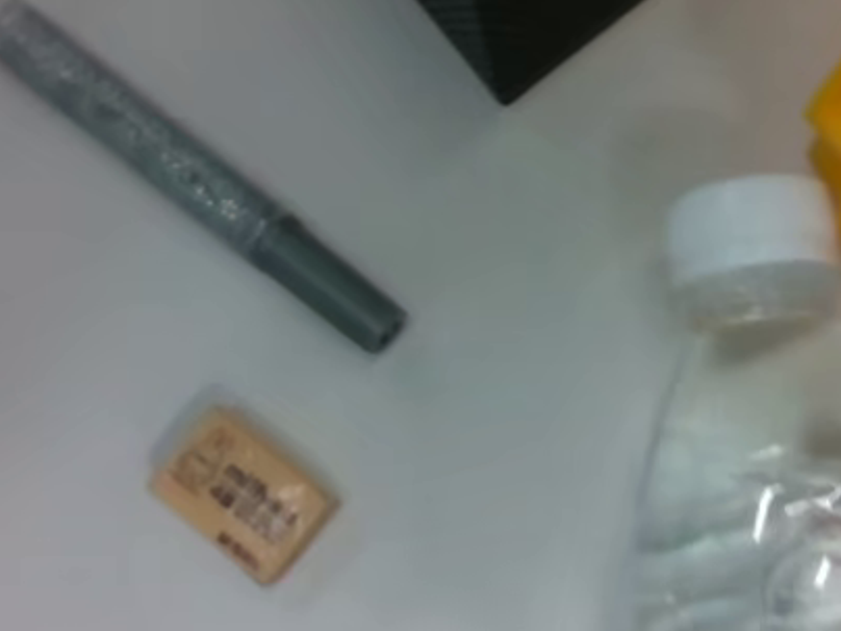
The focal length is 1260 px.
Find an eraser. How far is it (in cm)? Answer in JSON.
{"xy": [242, 490], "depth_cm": 25.4}
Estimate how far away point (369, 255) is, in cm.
27.3
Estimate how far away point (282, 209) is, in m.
0.267
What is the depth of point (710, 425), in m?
0.228
